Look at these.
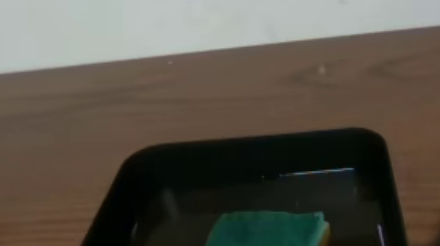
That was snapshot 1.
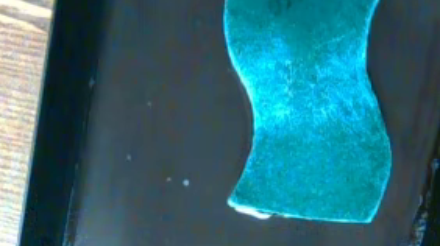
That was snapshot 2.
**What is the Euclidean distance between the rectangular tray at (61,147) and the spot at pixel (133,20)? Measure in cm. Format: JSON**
{"result_cm": 7.0}

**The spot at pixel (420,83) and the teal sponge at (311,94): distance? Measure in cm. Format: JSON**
{"result_cm": 6.0}

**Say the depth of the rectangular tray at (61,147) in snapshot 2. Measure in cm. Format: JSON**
{"result_cm": 25.0}

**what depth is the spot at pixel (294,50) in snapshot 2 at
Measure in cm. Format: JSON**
{"result_cm": 21.8}

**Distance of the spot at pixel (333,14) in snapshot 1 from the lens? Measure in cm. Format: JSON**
{"result_cm": 58.7}

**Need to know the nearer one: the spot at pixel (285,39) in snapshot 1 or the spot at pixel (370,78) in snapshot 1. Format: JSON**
{"result": "spot at pixel (370,78) in snapshot 1"}

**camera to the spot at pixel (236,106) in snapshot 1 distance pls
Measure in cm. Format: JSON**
{"result_cm": 50.0}

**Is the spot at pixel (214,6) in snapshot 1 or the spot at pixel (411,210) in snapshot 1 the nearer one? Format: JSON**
{"result": "spot at pixel (411,210) in snapshot 1"}

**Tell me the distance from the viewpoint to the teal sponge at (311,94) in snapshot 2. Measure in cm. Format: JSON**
{"result_cm": 21.9}

